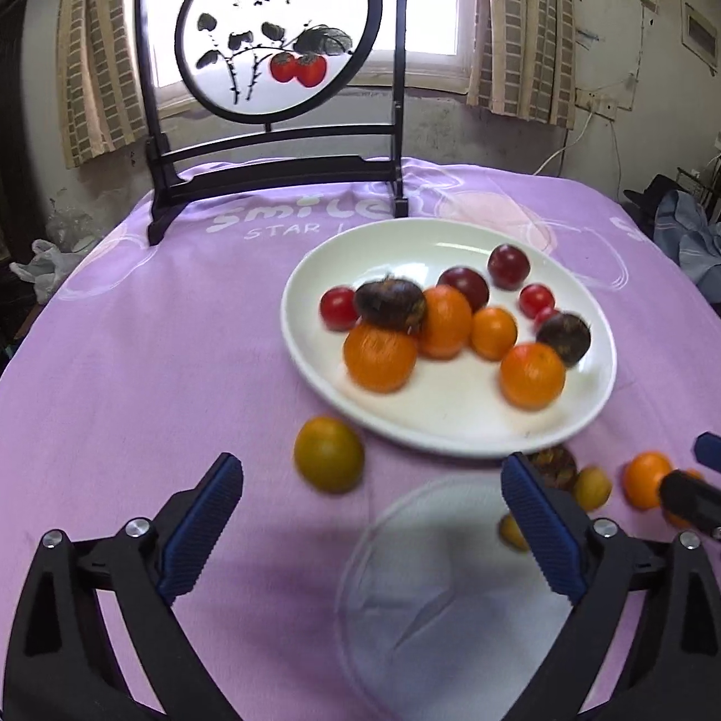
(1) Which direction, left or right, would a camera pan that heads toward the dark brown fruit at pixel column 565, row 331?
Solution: right
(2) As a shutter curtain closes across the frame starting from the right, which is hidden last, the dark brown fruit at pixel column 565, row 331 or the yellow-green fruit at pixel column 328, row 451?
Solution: the yellow-green fruit
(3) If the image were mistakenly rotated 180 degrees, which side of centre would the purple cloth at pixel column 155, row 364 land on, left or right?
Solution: right
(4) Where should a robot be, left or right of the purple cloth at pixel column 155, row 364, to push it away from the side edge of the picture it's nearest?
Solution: left
